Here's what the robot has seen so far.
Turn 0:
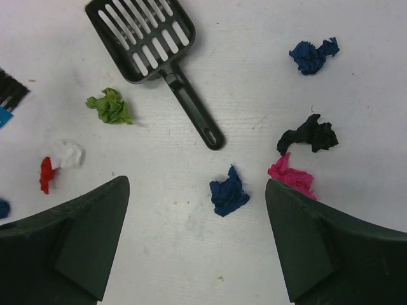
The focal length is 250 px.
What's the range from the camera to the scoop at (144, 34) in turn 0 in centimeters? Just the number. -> 31.0
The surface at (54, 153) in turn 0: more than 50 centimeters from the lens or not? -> No.
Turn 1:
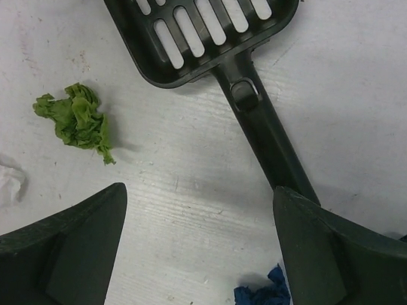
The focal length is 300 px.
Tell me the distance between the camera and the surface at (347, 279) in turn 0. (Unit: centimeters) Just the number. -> 6.8
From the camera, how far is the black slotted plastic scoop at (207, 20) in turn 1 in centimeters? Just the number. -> 19.2
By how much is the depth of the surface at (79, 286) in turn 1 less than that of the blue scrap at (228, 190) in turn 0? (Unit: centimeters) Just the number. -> 18.4
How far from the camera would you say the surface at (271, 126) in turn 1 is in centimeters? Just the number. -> 17.4
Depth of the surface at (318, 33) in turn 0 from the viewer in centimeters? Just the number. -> 26.6
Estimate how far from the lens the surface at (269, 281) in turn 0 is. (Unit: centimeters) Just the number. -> 28.8
